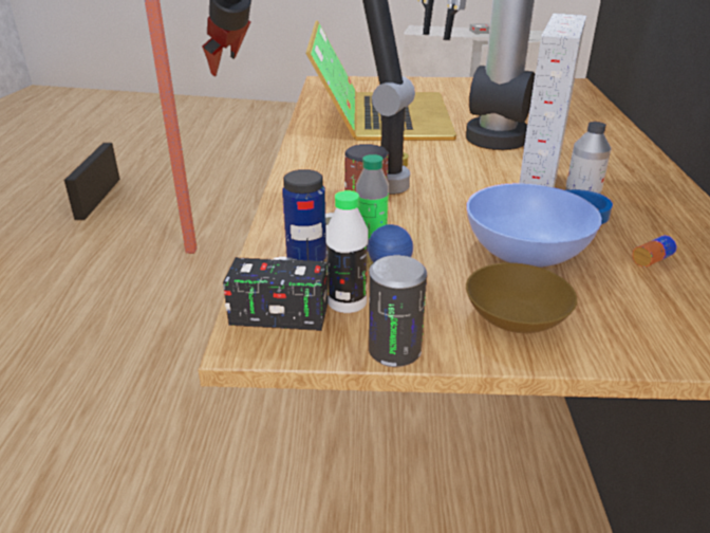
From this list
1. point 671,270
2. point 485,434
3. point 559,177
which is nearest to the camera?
point 671,270

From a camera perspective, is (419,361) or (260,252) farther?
(260,252)

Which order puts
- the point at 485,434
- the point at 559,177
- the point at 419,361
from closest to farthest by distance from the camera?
the point at 419,361
the point at 559,177
the point at 485,434

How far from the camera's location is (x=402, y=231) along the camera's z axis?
91.1cm

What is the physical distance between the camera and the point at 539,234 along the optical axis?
3.349ft

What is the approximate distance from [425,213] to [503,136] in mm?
353

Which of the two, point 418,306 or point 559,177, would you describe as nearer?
point 418,306

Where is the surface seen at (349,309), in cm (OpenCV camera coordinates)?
(-0.8, 5.8, 84.7)

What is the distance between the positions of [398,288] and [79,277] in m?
2.241

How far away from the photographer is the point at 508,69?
1.289m

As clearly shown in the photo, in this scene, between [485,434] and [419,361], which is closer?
[419,361]

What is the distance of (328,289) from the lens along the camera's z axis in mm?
854

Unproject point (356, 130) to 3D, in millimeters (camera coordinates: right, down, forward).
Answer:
(4, -309, 1427)

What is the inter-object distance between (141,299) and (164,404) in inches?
24.53

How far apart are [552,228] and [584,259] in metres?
0.078

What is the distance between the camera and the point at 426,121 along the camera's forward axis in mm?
1483

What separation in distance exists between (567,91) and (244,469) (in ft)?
4.294

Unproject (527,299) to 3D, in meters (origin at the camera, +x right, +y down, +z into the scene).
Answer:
(0.238, 0.046, 0.866)

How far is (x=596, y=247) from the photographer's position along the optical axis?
999 millimetres

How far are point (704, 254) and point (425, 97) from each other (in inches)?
33.88

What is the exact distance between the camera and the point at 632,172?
1253 millimetres

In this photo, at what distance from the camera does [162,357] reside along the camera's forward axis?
7.071 ft

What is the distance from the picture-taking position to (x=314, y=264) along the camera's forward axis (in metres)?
0.821
